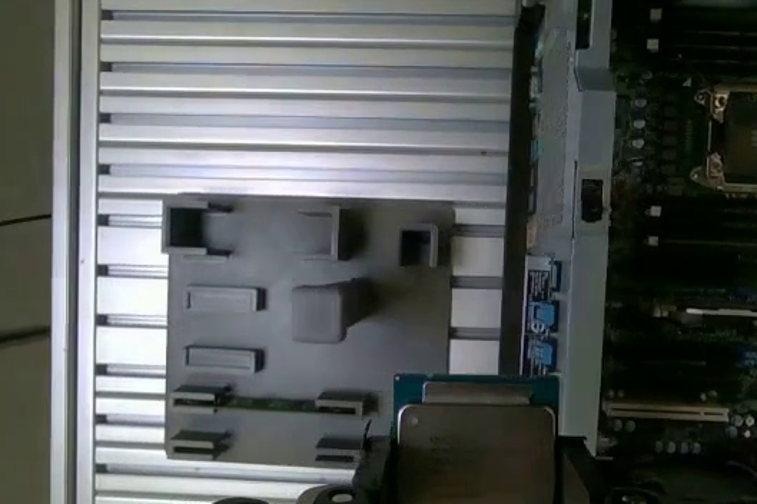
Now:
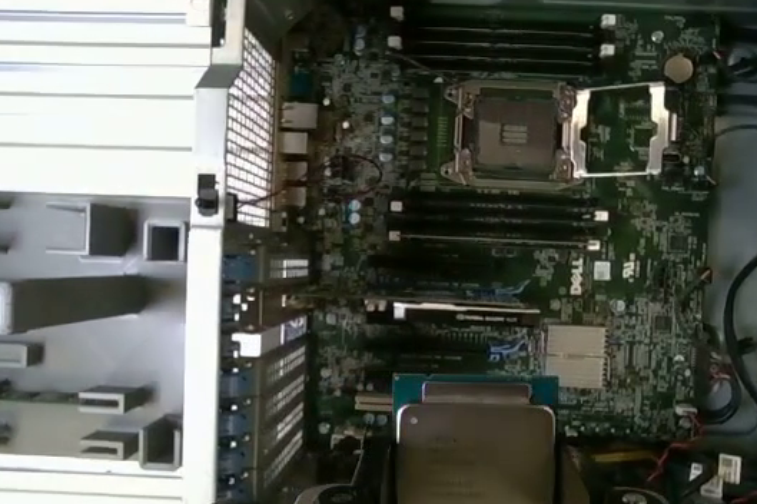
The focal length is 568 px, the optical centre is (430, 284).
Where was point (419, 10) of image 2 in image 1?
[672, 13]
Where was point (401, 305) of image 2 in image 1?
[695, 312]
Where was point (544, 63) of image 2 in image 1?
out of view
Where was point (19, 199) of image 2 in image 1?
[242, 203]
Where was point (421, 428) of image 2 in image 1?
moved
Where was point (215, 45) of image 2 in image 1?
[578, 48]
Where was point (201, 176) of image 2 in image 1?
[583, 183]
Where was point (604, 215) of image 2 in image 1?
out of view
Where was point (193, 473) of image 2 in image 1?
hidden
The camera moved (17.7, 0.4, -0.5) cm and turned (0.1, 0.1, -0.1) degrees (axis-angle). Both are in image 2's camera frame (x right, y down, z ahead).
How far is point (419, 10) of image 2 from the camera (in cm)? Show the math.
In image 1: (672, 13)
Lens distortion: small
With the camera's turn undone = (672, 13) rotated by (-0.1, -0.1, 0.1) degrees = (671, 15)
Parallax in x = 671 - 419 = 252 px
Pixels from centre = 671 - 430 = 241 px
Depth = (focal length × move right - pixels from centre × move ahead) / parallax = (568 × 17.7 - 241 × (-0.5)) / 252 = (10053.6 - (-120.5)) / 252 = 10174.1 / 252 = 40.4 cm
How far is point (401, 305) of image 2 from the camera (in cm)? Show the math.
In image 1: (695, 312)
Lens distortion: small
With the camera's turn undone = (695, 312) rotated by (-0.1, -0.1, 0.1) degrees = (694, 313)
Parallax in x = 694 - 401 = 293 px
Pixels from centre = 694 - 430 = 264 px
Depth = (focal length × move right - pixels from centre × move ahead) / parallax = (568 × 17.7 - 264 × (-0.5)) / 293 = (10053.6 - (-132)) / 293 = 10185.6 / 293 = 34.8 cm
